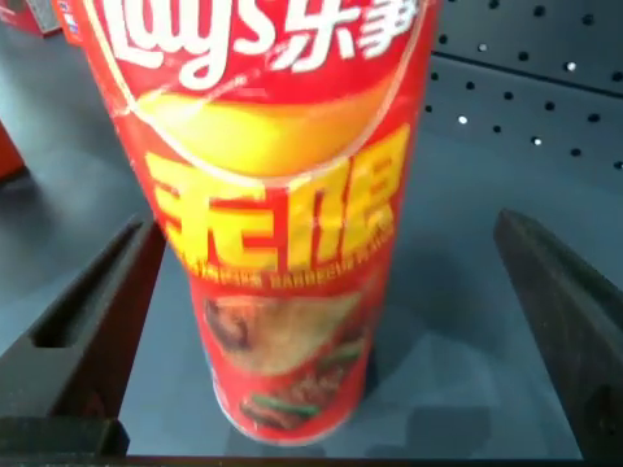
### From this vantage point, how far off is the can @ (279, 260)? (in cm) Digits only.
9.0

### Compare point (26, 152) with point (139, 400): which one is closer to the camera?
point (139, 400)

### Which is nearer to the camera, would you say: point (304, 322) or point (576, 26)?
point (304, 322)

